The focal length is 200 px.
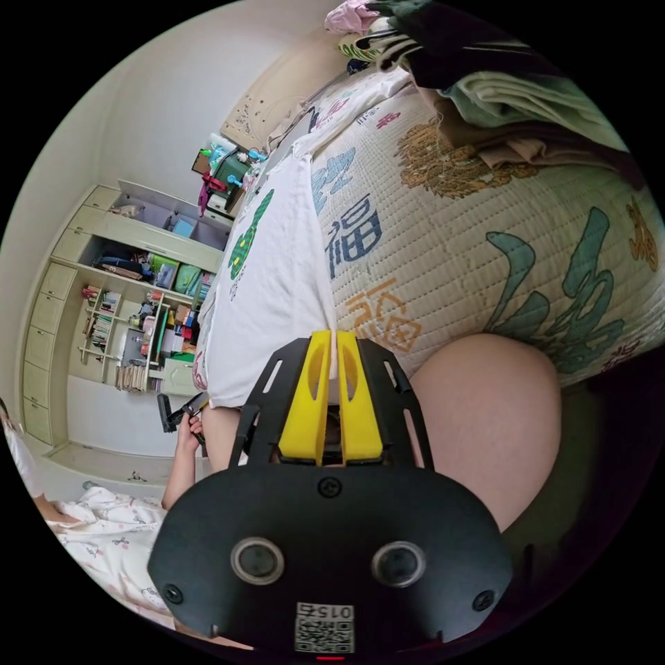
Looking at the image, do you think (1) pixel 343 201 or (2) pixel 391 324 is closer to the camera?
(2) pixel 391 324

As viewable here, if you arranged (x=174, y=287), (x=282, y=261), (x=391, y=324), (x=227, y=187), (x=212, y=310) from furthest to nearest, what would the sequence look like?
(x=174, y=287), (x=227, y=187), (x=212, y=310), (x=282, y=261), (x=391, y=324)

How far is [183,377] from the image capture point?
7.519 feet

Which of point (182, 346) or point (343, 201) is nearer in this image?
point (343, 201)

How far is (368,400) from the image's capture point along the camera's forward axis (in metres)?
0.08

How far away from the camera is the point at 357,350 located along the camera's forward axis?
106mm

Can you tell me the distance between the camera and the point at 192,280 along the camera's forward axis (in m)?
2.59

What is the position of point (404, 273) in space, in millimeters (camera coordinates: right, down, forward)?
(67, -58, 163)

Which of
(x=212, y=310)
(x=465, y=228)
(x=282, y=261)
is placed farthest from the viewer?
(x=212, y=310)

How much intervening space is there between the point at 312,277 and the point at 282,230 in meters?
0.17

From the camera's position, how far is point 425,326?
0.16 metres

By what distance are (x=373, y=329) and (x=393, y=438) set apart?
0.452ft

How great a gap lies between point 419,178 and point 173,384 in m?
3.14

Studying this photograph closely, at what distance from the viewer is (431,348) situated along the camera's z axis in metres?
0.16

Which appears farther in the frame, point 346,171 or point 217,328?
point 217,328

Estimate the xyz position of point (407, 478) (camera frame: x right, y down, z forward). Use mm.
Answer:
(22, 40, 45)

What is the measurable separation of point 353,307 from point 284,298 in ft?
0.39

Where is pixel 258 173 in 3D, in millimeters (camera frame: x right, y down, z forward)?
(-679, -1542, 1388)

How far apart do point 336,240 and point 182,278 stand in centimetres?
332.3

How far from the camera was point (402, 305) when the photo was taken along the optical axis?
0.17 metres

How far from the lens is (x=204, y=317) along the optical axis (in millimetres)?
1010

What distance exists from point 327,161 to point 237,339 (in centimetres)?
44.3

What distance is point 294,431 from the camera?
0.07 m
